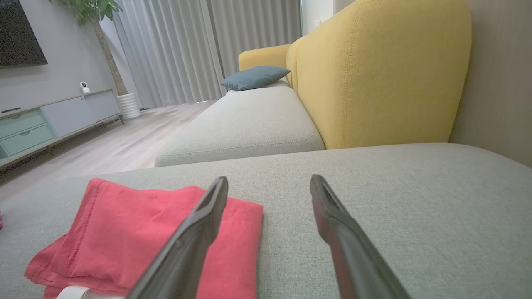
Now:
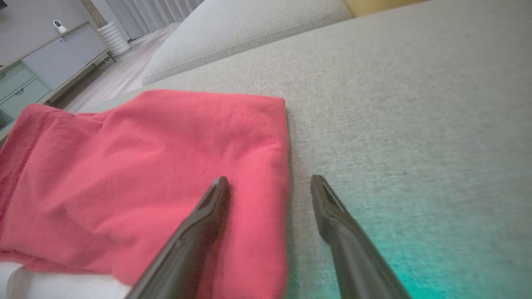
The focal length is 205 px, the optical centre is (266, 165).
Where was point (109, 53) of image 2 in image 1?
[120, 116]
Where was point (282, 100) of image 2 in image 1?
[262, 206]
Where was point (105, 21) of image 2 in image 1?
[126, 91]
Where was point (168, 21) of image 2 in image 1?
[180, 101]
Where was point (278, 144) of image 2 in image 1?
[257, 234]
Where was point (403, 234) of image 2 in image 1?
[308, 286]
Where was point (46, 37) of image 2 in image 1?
[69, 93]
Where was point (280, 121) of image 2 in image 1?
[259, 221]
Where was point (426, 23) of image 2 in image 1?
[350, 170]
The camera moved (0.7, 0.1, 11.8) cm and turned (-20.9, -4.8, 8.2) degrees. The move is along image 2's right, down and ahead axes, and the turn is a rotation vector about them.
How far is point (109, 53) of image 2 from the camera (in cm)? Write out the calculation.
In image 1: (120, 116)
Lens distortion: small
Corrected for the turn = (120, 116) rotated by (20.9, 4.8, -8.2) degrees = (114, 56)
Parallax in x = 114 − 109 = 5 px, too small to triangulate
Depth by eye ≈ 247.5 cm
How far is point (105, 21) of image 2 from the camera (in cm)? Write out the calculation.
In image 1: (126, 91)
Lens distortion: too large to triangulate
Depth by eye ≈ 258.0 cm
